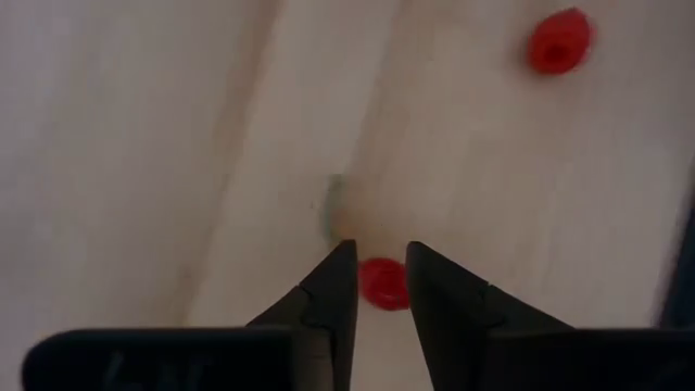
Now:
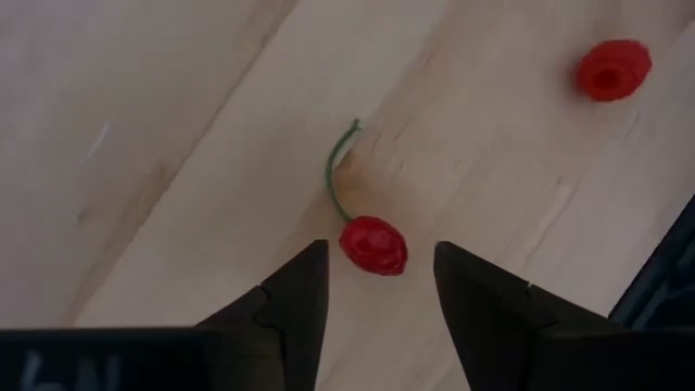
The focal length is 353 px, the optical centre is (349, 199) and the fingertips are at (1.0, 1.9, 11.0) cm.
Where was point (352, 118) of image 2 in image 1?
[333, 174]
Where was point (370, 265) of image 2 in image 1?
[385, 304]
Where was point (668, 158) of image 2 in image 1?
[660, 99]
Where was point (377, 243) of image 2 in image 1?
[384, 281]
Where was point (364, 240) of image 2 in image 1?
[372, 283]
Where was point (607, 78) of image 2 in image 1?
[556, 53]
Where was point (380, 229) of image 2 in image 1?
[384, 269]
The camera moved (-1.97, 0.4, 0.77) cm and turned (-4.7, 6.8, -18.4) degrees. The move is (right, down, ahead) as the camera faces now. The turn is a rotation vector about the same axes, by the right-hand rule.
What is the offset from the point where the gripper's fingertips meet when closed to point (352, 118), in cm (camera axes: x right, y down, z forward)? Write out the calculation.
Same point in image 1: (333, 174)
Lens distortion: small
With the camera's turn undone = (333, 174) rotated by (4.7, -6.8, 18.4) degrees = (305, 134)
Parallax in x = 305 - 352 = -47 px
Pixels from centre = 305 - 349 = -44 px
Depth = (focal length * move right - pixels from centre * move ahead) / parallax = (353 * (-1.97) - (-44) * 0.77) / (-47) = (-695.41 - (-33.88)) / (-47) = -661.53 / (-47) = 14.1 cm
Right of the camera = (x - centre x) * depth / focal length = (352 - 349) * 14.1 / 353 = 0.1 cm
Down from the camera = (y - centre y) * depth / focal length = (118 - 199) * 14.1 / 353 = -3.2 cm
From the fingertips = (right, down, depth) - fingertips = (0.1, -3.2, 14.1) - (1.0, 1.9, 11.0) = (-0.9, -5.1, 3.1) cm
Between the fingers? no
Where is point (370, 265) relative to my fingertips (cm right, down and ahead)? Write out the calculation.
Same point in image 1: (385, 304)
Lens distortion: small
With the camera's turn undone = (385, 304) rotated by (4.7, -6.8, 18.4) degrees = (314, 273)
Parallax in x = 314 - 370 = -56 px
Pixels from centre = 314 - 349 = -35 px
Depth = (focal length * move right - pixels from centre * move ahead) / parallax = (353 * (-1.97) - (-35) * 0.77) / (-56) = (-695.41 - (-26.95)) / (-56) = -668.46 / (-56) = 11.9 cm
Right of the camera = (x - centre x) * depth / focal length = (370 - 349) * 11.9 / 353 = 0.7 cm
Down from the camera = (y - centre y) * depth / focal length = (265 - 199) * 11.9 / 353 = 2.2 cm
From the fingertips = (right, down, depth) - fingertips = (0.7, 2.2, 11.9) - (1.0, 1.9, 11.0) = (-0.3, 0.3, 0.9) cm
Between the fingers? maybe
